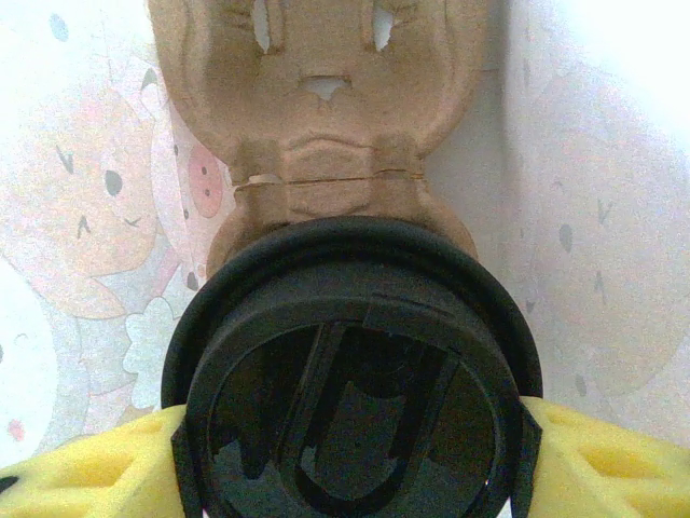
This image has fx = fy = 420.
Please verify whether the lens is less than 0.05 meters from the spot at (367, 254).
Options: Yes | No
No
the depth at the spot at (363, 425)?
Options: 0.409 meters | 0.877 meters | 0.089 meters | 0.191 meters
0.089 meters
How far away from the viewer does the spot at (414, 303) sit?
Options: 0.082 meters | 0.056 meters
0.082 meters
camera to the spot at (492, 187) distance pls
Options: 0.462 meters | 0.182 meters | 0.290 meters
0.182 meters
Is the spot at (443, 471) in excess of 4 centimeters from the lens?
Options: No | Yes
Yes
